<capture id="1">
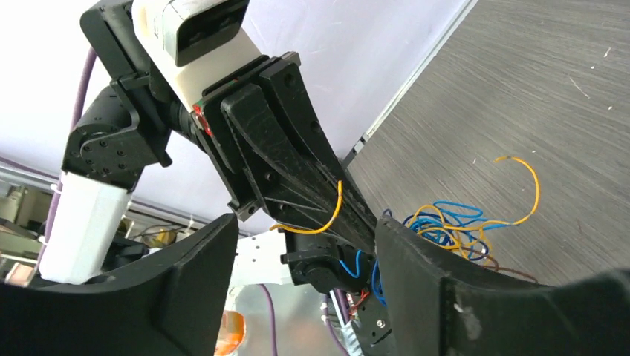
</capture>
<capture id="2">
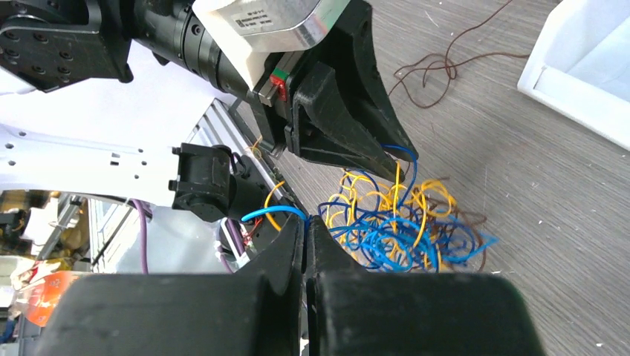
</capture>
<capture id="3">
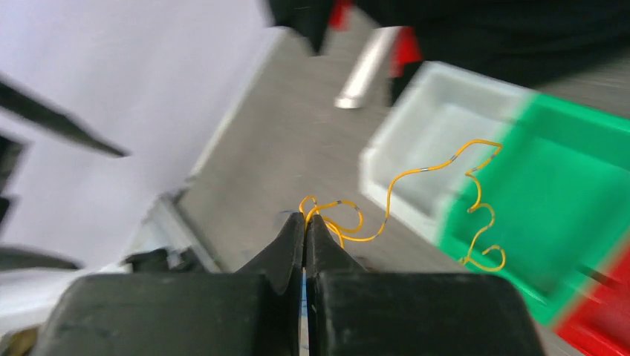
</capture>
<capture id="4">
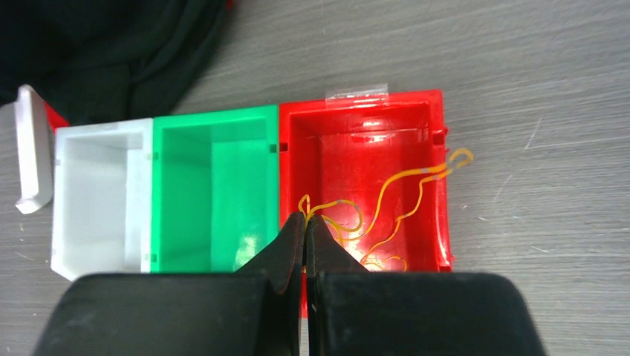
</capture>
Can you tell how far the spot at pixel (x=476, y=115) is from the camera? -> 0.280 m.
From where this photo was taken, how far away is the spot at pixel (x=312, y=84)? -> 0.326 m.
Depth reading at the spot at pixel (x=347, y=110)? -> 0.239 m.
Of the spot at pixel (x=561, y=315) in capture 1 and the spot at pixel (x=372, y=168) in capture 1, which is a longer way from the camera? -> The spot at pixel (x=372, y=168) in capture 1.
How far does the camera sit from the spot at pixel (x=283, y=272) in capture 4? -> 0.079 m.
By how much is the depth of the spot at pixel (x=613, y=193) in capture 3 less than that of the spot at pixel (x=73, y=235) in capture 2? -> 0.895 m.
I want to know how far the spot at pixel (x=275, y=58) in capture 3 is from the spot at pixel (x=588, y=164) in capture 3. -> 0.576 m.
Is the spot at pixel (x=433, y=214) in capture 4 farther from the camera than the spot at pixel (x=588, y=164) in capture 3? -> No.
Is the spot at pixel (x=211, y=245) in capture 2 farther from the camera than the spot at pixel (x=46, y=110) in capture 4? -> Yes.
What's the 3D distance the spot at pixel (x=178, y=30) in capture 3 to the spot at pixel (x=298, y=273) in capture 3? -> 0.732 m.
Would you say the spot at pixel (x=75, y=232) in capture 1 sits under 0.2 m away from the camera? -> No.
